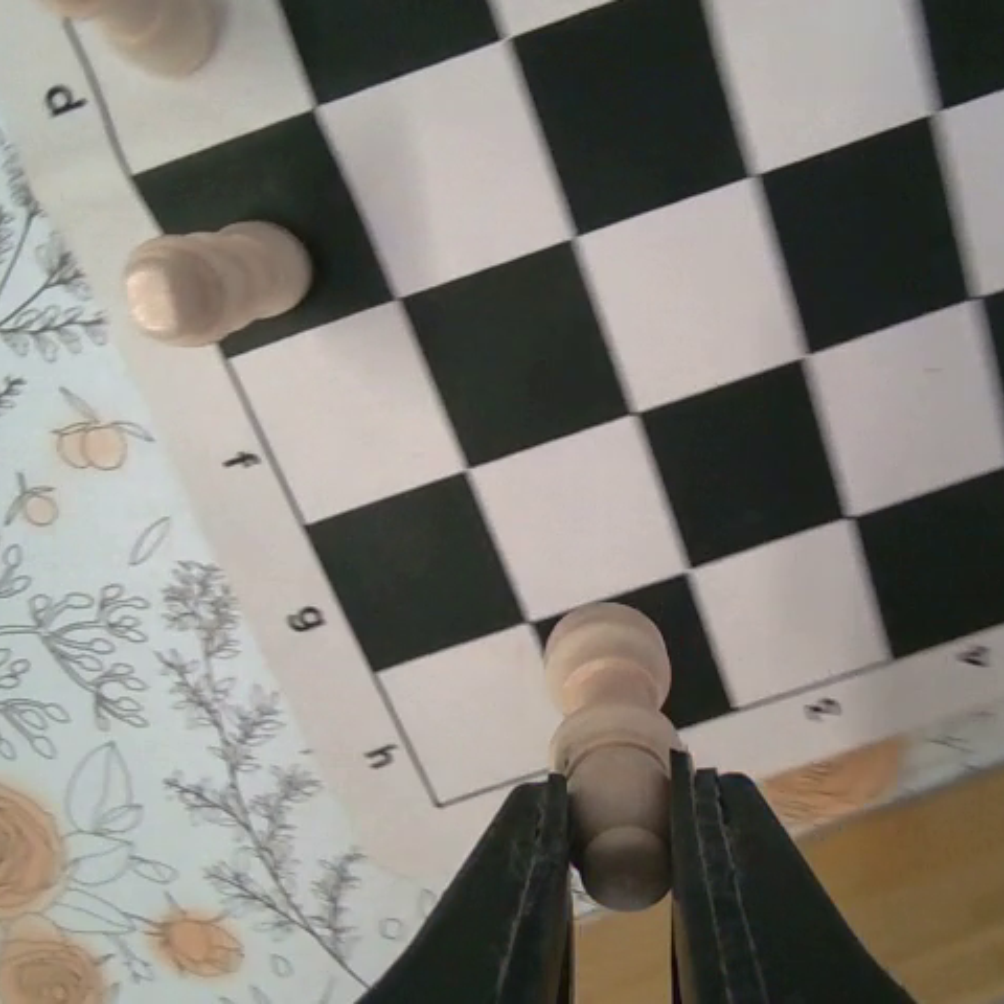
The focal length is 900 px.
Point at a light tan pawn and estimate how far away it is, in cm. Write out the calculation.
Pixel: (615, 737)
Edge pixels: (552, 762), (667, 752)
Apparent size = sqrt((667 - 552)^2 + (762 - 752)^2) = 115 px
True size: about 1.2 cm
Distance from the camera = focal length * true size / apparent size = 900 * 1.2 / 115 = 9.4 cm
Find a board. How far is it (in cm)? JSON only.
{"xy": [875, 333], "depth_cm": 18.5}
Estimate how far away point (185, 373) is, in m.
0.18
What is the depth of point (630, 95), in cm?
16.9
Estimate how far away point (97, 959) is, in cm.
22.2
